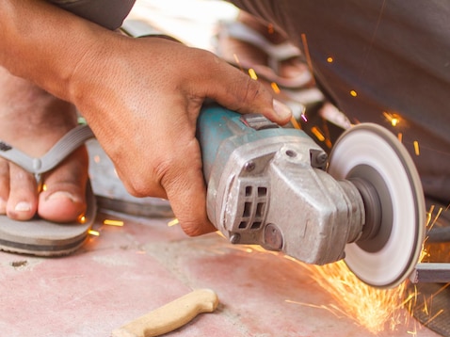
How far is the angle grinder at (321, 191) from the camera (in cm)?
80.7
